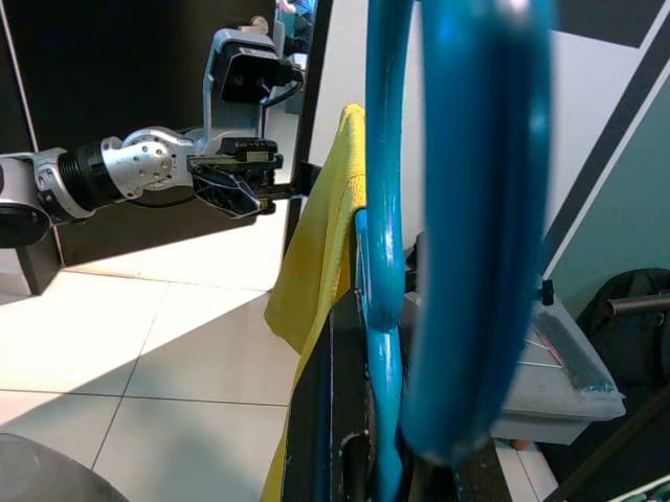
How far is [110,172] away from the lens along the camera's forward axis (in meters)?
0.361

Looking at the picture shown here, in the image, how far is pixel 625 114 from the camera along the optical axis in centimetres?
95.6

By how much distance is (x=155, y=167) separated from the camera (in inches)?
14.14

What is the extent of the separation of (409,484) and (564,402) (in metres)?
0.933

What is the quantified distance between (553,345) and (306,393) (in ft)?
3.284

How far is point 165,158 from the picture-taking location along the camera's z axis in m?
0.358

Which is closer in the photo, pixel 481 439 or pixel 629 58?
pixel 481 439

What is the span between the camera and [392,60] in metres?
0.075

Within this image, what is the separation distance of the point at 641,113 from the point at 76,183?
110.9 cm

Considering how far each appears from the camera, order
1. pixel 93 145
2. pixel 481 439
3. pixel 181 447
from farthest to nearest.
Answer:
pixel 181 447 > pixel 93 145 > pixel 481 439

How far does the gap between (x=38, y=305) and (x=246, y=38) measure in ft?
3.375

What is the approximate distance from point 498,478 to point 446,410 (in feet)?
0.050

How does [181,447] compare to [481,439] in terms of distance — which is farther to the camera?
[181,447]

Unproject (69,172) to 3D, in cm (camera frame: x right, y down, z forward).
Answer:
(-23.2, -6.2, 36.3)

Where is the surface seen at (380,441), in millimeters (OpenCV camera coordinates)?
(7, 32, 67)

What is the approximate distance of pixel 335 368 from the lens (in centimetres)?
7.2

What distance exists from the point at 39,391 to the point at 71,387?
64 millimetres

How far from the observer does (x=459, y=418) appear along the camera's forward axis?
0.202 feet

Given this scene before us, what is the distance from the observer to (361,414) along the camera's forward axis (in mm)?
66

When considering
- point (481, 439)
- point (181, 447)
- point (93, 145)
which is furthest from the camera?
point (181, 447)

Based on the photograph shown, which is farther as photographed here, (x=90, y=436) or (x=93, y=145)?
(x=90, y=436)

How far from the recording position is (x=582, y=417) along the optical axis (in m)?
0.845

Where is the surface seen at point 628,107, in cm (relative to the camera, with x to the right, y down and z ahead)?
(65.8, -30.7, 95.0)
